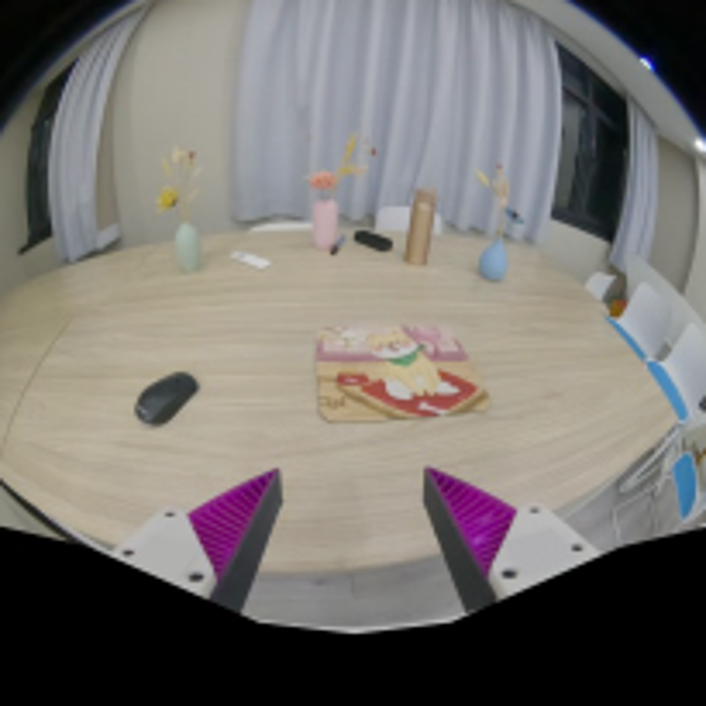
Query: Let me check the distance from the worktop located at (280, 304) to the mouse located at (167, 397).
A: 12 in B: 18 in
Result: A
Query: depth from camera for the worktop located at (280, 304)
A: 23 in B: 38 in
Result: A
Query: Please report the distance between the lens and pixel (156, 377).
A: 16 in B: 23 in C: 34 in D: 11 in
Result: A
